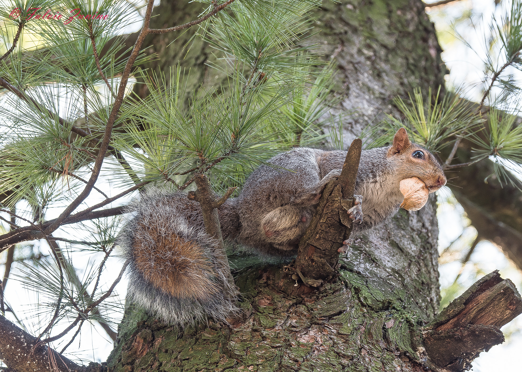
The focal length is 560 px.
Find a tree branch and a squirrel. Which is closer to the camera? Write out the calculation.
Tree branch: pixel (329, 224), depth: about 53.0 cm
Squirrel: pixel (255, 222), depth: about 61.2 cm
Compare the depths: 53.0 < 61.2
Closer to the camera: tree branch
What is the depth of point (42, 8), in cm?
49.5
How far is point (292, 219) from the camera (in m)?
0.595
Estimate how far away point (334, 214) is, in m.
0.527
